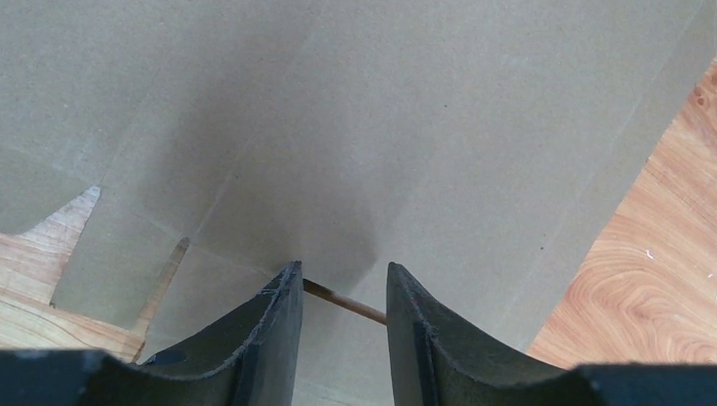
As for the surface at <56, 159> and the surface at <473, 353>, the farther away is the surface at <56, 159>.
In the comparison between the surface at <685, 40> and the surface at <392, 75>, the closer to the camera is the surface at <392, 75>.
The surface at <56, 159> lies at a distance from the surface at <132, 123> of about 0.9 in.
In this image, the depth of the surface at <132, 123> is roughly 5.1 in.
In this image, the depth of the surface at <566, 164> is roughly 7.3 in.
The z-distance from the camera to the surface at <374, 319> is 6.9 in.
